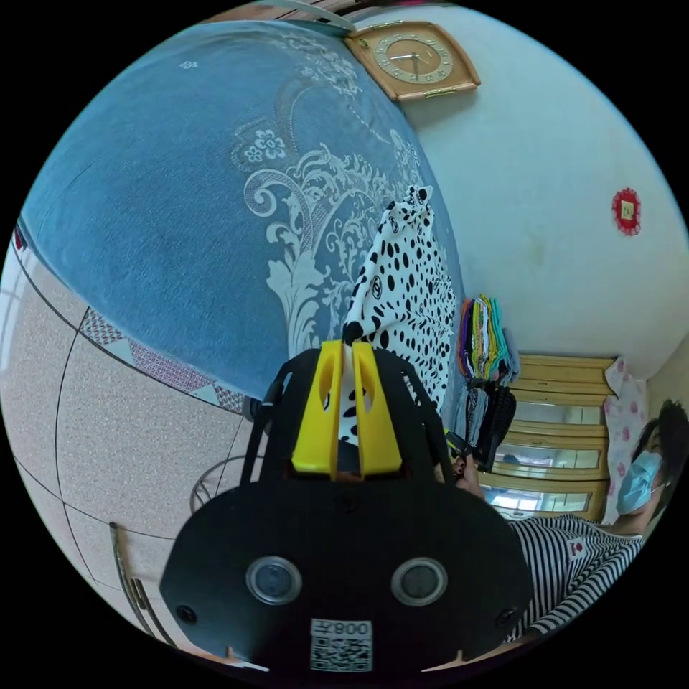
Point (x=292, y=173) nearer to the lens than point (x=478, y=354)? Yes.
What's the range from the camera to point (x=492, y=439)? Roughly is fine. 104 cm.
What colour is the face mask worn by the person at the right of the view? Light blue
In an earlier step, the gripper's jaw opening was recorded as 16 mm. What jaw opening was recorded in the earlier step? The recorded jaw opening was 16 mm.
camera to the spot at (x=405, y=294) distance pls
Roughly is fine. 44 cm.
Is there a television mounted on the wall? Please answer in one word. No
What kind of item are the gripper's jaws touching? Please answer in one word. Fabric
